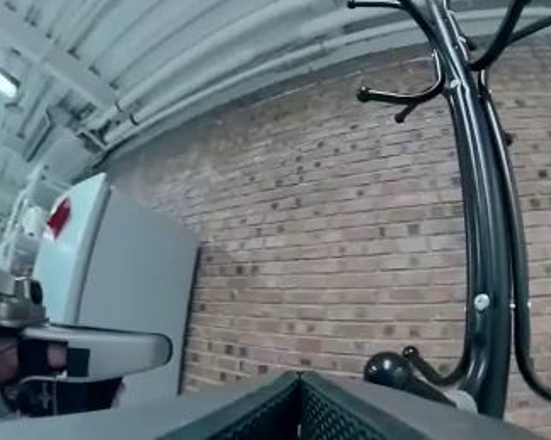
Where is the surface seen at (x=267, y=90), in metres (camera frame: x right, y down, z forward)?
(-0.058, -0.831, 1.582)

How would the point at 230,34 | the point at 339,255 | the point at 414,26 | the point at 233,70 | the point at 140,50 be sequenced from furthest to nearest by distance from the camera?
the point at 140,50 > the point at 233,70 > the point at 230,34 > the point at 414,26 > the point at 339,255

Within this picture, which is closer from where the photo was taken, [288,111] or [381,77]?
[381,77]

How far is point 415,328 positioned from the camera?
0.704 meters

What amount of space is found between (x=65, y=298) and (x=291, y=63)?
1.606m

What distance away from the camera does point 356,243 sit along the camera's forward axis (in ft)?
3.010

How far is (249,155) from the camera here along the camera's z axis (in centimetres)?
140.1

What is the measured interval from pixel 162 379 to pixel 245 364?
0.368 m

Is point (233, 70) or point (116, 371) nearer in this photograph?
point (116, 371)

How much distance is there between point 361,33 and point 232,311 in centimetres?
154.8

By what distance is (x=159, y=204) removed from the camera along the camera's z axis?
5.472 ft

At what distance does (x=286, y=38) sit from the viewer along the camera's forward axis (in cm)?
128.1

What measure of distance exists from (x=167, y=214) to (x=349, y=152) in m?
1.141

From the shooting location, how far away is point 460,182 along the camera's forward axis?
2.632 feet

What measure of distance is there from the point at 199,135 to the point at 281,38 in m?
0.828

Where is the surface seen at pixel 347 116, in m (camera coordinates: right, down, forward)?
(0.340, -0.507, 1.176)

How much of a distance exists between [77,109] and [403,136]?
304.0 cm

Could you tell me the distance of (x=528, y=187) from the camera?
0.663 metres

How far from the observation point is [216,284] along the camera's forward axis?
1.167m

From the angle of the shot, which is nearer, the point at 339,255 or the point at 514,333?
the point at 514,333

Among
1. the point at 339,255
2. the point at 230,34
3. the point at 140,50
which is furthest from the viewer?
the point at 140,50

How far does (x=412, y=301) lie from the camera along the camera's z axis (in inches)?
29.23

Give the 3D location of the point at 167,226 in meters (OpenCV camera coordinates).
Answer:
(-0.466, 0.024, 1.077)
